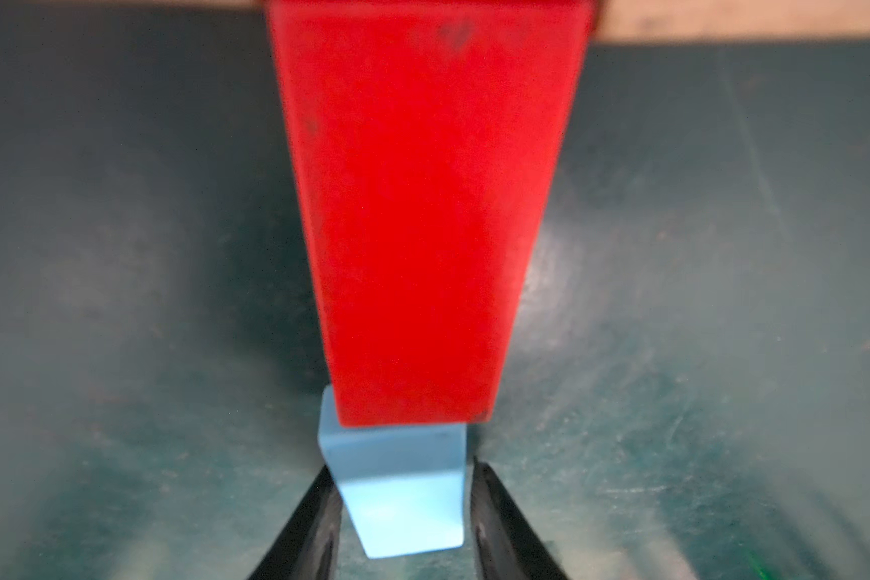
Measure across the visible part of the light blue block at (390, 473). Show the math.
Real size ≈ 3.1 cm
Edge pixels: (331, 472), (466, 476)
Size in pixels = √((466 − 331)² + (476 − 472)²) = 135 px
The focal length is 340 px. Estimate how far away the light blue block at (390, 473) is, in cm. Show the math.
Distance = focal length × real size ÷ size in pixels = 340 × 3.1 ÷ 135 = 7.8 cm
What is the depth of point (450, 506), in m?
0.086
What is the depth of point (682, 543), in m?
0.140
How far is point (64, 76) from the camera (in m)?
0.040
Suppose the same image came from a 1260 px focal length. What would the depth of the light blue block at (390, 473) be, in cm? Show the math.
Distance = focal length × real size ÷ size in pixels = 1260 × 3.1 ÷ 135 = 28.9 cm
